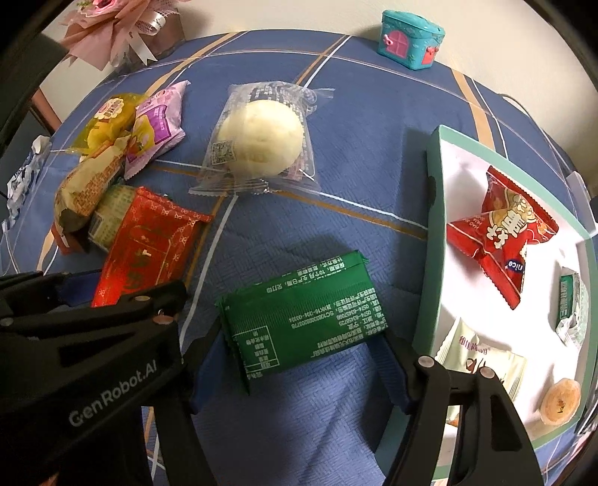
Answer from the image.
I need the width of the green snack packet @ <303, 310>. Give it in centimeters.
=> 3.8
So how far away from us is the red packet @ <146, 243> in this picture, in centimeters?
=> 11.8
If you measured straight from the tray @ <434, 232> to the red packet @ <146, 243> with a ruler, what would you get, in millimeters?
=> 173
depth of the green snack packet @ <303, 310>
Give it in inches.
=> 3.6
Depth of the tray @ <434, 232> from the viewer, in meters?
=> 0.119
